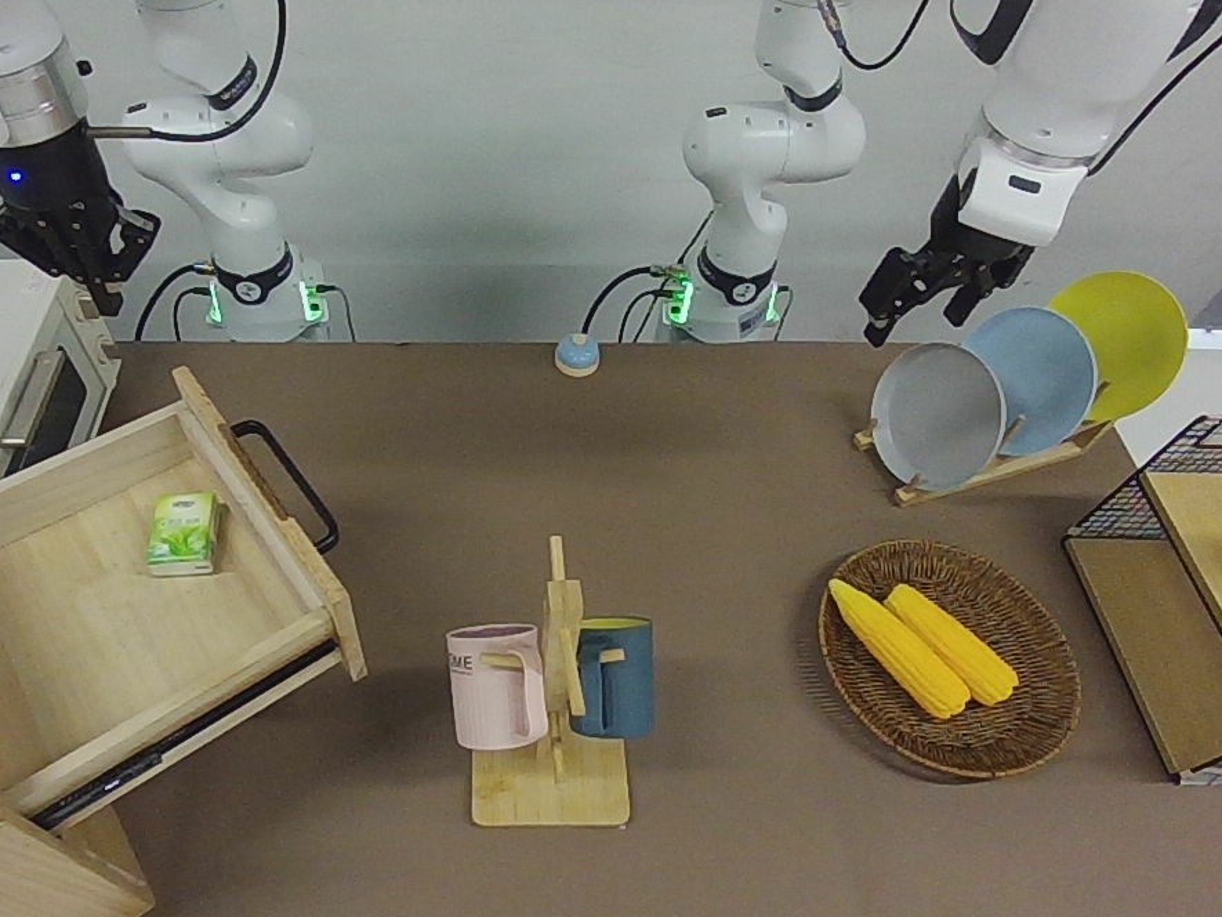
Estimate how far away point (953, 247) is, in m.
0.687
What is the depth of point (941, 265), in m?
0.708
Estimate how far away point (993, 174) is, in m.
0.609
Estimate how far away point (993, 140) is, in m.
0.615
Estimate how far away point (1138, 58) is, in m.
0.537
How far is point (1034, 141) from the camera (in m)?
0.595
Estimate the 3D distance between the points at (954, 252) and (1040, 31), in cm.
16.7
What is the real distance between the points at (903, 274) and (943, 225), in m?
0.046
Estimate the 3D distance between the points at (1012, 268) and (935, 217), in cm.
11.5
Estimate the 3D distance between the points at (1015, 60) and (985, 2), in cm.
5.0
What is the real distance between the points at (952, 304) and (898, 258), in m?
0.139
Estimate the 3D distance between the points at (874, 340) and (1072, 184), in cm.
20.2
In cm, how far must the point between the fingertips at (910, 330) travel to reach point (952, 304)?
4.7
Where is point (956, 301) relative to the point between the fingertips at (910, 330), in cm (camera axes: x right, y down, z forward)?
4.0, -2.6, -0.5
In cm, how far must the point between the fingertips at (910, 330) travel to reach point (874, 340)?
5.3
